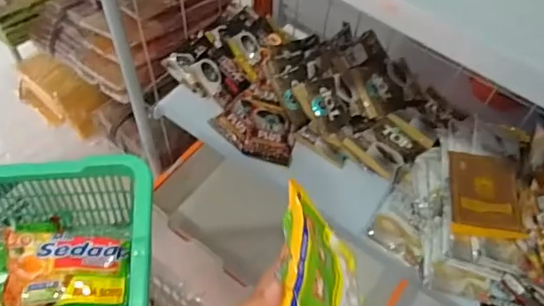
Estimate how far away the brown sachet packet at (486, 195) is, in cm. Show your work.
Opposite edges: (486, 155), (486, 238)
True size: about 11.0 cm
Size in pixels = 238 - 155 = 83 px
Focal length: about 520 px
Depth = focal length * true size / size in pixels = 520 * 11.0 / 83 = 68.9 cm
